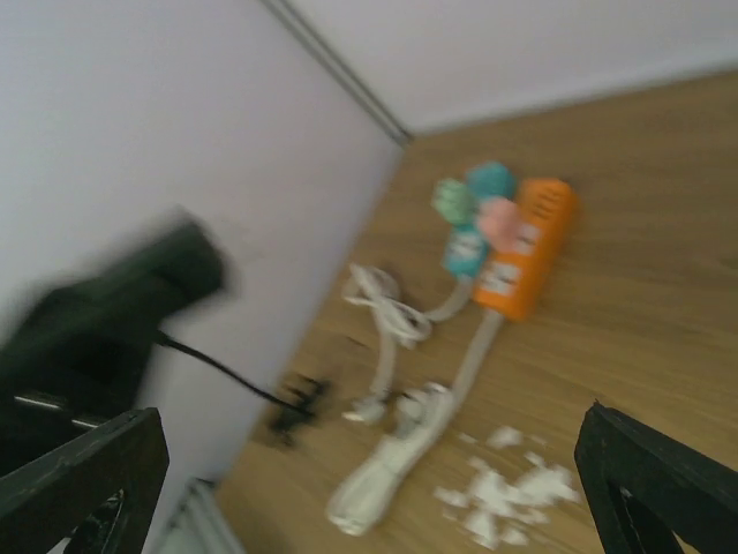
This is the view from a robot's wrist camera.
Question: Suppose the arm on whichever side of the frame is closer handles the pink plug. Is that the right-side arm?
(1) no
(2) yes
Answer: 2

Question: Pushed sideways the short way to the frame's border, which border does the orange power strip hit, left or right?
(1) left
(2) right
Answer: 2

